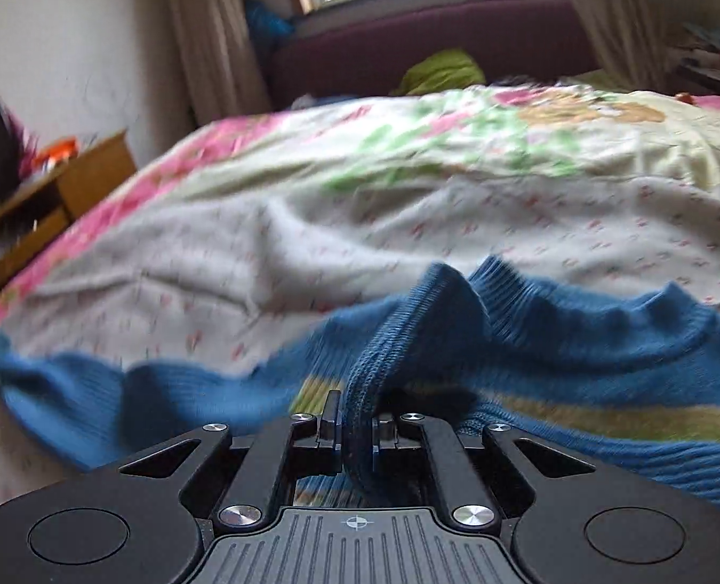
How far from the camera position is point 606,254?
0.25 m

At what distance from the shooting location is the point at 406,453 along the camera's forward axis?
3.46 inches

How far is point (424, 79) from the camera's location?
1587 mm

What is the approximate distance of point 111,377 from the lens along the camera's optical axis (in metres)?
0.25

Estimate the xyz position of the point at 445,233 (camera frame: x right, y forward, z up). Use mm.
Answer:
(73, 335, 51)

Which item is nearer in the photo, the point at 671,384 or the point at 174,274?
the point at 671,384

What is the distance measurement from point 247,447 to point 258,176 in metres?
0.52

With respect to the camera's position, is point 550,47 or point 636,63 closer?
point 636,63

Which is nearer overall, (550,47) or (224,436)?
(224,436)

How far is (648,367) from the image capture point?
158mm

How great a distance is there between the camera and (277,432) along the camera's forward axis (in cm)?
8.8

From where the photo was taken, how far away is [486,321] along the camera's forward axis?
0.634 ft

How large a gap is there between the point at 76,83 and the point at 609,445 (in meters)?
2.22

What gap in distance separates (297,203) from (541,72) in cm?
165.5

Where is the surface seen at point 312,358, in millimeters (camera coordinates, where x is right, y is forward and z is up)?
(-27, 227, -39)

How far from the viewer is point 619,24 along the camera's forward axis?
110.2 centimetres

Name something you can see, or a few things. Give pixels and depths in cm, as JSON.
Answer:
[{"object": "flowered quilt", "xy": [491, 148], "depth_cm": 44.7}]

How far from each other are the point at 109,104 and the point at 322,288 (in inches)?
80.63
